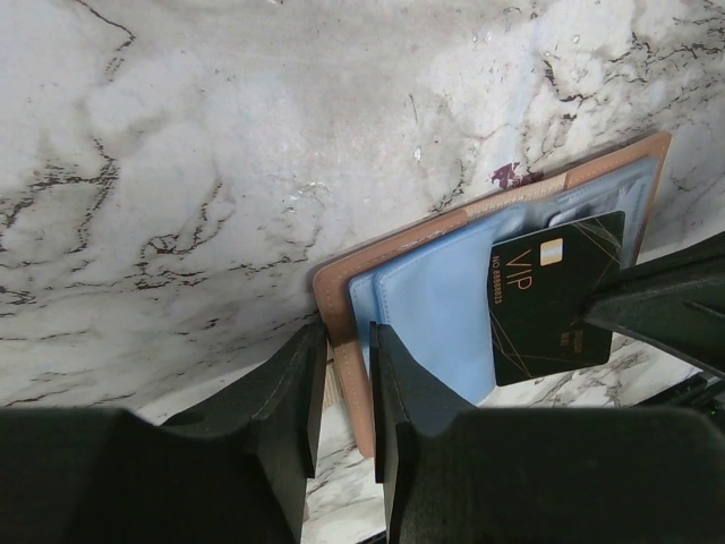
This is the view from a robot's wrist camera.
Is point 354,83 at a shallower depth than point 31,45? Reply YES or NO.
NO
Is point 85,183 nearer to the point the photo was taken from than point 693,183? Reply YES or NO.
YES
Compute the depth of point 545,170 in camera coordinates.
0.16 m
Estimate the distance from the camera to point 585,296.
0.19 m
Report the depth value at point 568,207.
0.17 m
